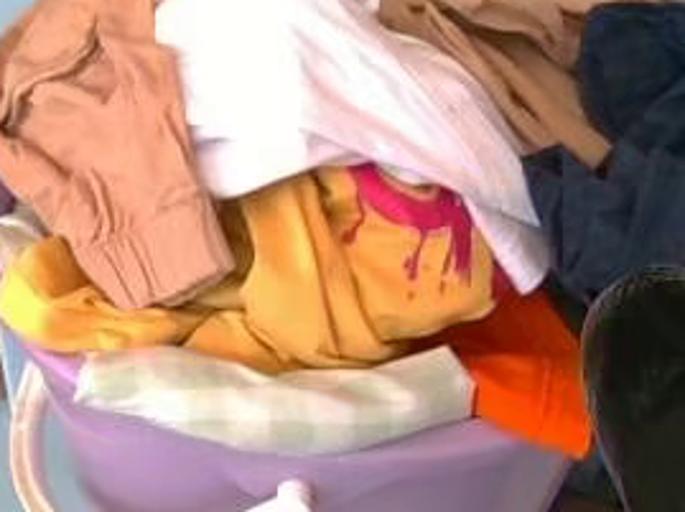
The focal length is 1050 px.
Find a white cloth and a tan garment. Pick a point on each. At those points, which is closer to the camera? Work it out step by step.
White cloth: at (301, 82), depth ≈ 36.6 cm
Tan garment: at (75, 113), depth ≈ 41.7 cm
Compare the depths: 36.6 < 41.7
Answer: white cloth
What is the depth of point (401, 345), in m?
0.379
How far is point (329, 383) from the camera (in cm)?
35.6
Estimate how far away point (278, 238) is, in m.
0.368
